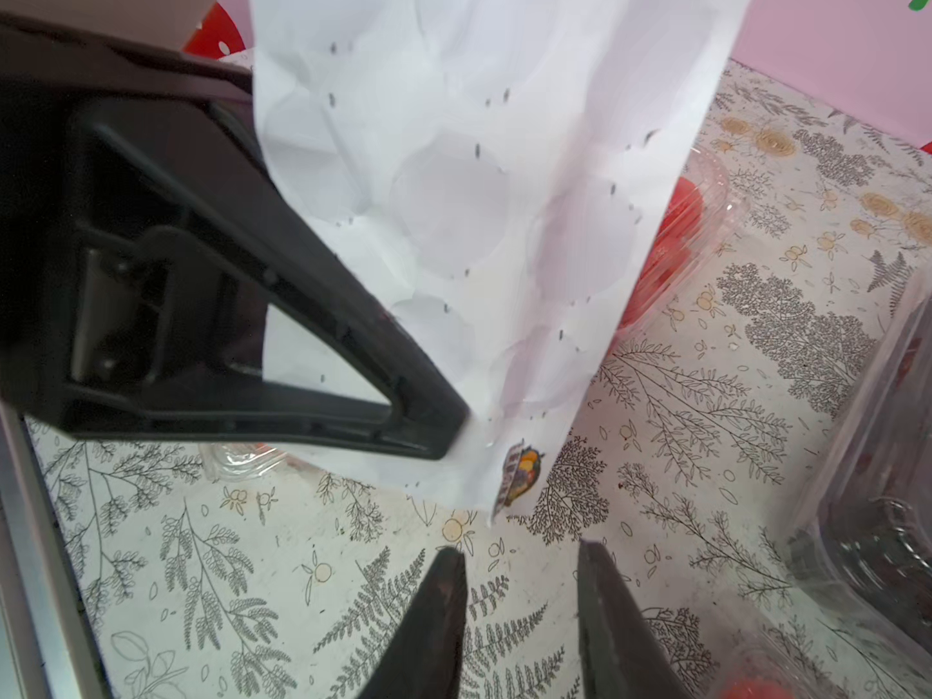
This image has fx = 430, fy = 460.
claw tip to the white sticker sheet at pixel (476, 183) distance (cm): 8
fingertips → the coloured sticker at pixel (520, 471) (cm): 2
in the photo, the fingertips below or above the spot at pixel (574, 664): above
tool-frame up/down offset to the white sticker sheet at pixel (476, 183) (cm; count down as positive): -8
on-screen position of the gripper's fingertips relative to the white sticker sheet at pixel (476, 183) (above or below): below
